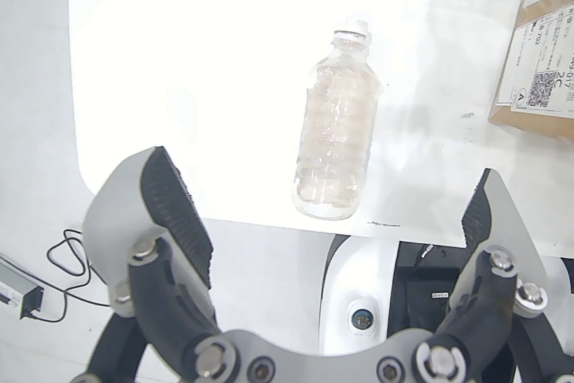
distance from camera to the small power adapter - 105.1cm
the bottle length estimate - 19.9cm
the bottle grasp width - 6.4cm
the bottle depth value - 26.3cm
